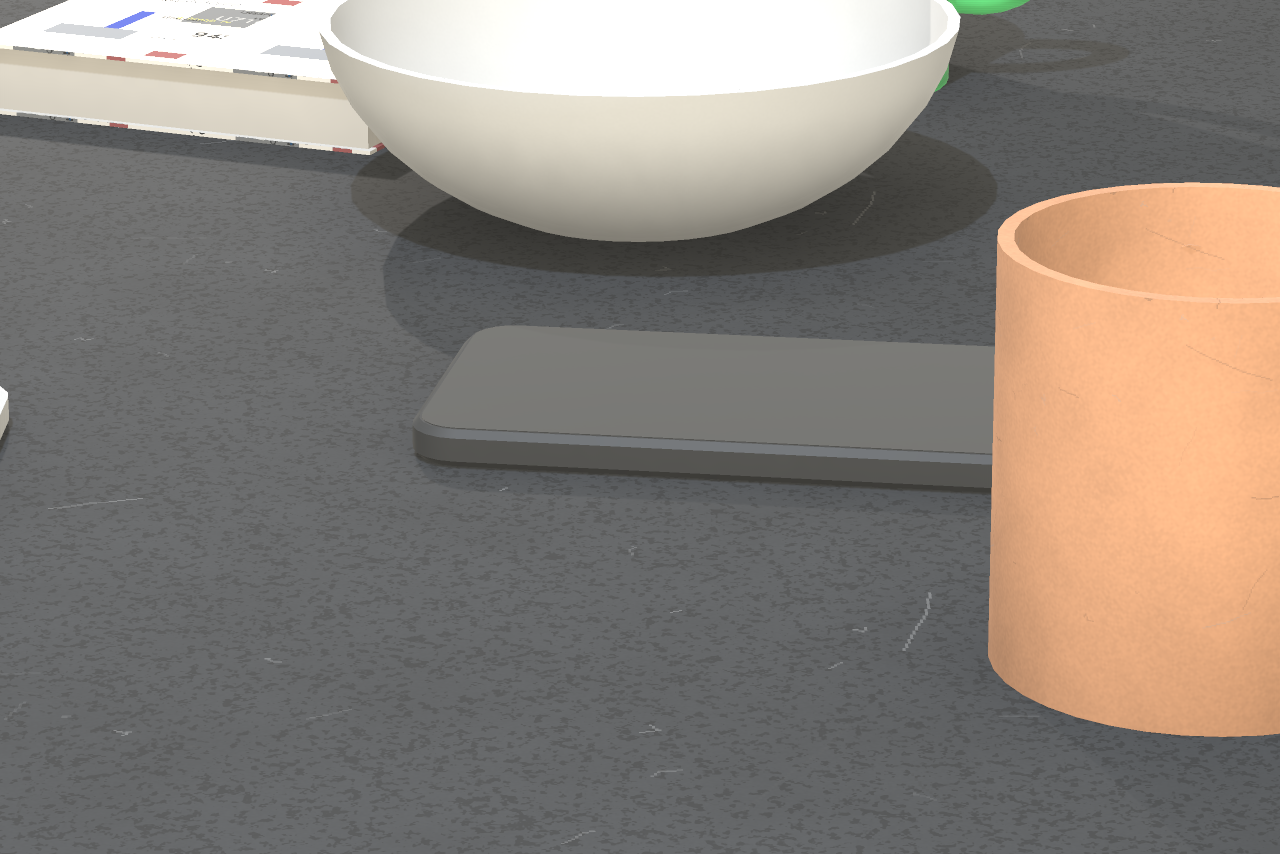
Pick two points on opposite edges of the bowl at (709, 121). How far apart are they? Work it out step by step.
Actual size: about 13.2 cm
Edges: (363, 121), (913, 121)
Apparent size = 913 - 363 = 550 px
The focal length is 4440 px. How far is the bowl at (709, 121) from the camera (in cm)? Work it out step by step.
Distance from the camera = focal length * actual size / apparent size = 4440 * 13.2 / 550 = 106.6 cm
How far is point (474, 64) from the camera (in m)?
1.146
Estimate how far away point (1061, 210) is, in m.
0.813
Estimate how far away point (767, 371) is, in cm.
95.0
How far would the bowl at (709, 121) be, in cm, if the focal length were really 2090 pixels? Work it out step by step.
Distance from the camera = focal length * actual size / apparent size = 2090 * 13.2 / 550 = 50.2 cm
